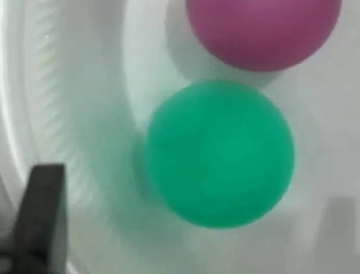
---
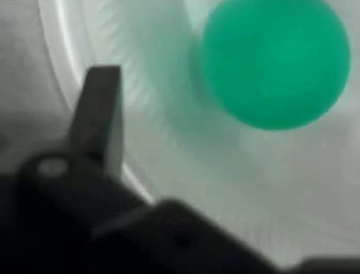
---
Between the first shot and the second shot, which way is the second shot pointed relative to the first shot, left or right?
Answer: left
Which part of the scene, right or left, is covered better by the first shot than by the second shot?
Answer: right
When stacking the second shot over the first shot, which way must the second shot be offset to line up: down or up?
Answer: down
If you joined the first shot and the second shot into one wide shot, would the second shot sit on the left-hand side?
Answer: yes
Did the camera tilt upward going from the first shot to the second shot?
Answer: no
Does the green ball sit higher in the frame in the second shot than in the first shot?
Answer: yes
